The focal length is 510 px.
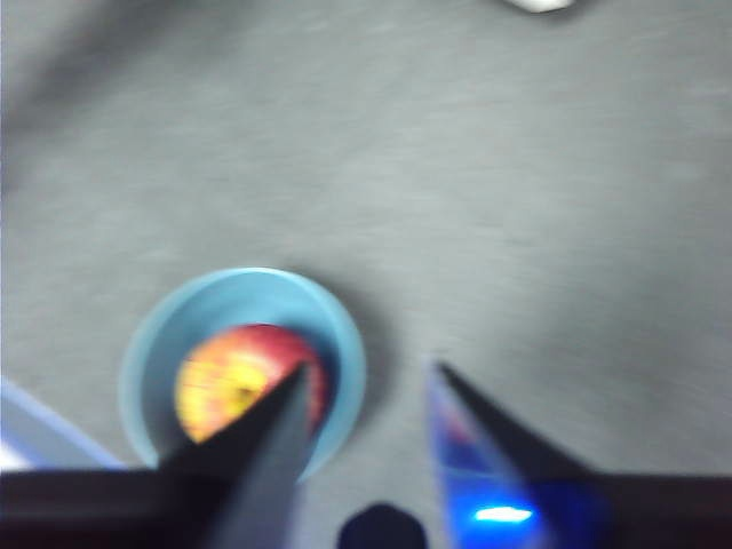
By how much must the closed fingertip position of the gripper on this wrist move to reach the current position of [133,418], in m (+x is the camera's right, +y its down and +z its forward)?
(-0.127, 0.050, 0.138)

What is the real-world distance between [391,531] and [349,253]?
17.4cm

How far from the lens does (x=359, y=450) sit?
12.37 inches

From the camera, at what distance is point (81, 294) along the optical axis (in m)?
0.34

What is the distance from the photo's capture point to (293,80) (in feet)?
1.29

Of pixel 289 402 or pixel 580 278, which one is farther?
pixel 580 278

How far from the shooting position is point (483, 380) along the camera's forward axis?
0.33m

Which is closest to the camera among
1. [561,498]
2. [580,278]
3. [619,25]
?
[561,498]

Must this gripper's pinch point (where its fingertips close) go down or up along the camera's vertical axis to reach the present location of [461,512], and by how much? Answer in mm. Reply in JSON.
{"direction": "down", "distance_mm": 21}

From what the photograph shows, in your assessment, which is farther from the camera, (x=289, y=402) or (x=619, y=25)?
(x=619, y=25)

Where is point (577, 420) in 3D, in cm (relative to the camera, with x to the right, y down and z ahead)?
(12.3, 9.0, 31.6)

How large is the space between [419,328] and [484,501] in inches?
9.70

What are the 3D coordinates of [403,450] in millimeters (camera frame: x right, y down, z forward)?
(17, 108, 314)

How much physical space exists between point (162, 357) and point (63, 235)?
136 mm

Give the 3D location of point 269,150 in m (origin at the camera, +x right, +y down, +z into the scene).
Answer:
(-0.077, -0.089, 0.376)

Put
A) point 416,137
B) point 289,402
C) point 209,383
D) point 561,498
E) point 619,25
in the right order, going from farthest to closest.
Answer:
point 619,25, point 416,137, point 209,383, point 289,402, point 561,498

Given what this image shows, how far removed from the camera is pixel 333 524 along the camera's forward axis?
0.30m

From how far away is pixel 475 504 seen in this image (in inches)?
3.70

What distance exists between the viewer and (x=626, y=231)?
1.155ft

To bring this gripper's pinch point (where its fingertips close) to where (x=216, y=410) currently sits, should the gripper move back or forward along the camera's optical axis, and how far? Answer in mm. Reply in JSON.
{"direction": "forward", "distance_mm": 132}

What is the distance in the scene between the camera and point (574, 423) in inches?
12.44

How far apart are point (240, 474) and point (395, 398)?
9.94 inches

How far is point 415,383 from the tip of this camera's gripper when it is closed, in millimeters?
198

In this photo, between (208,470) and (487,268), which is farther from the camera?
(487,268)

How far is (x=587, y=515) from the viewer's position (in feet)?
0.18

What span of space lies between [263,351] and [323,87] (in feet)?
0.72

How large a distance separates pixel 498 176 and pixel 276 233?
0.16 meters
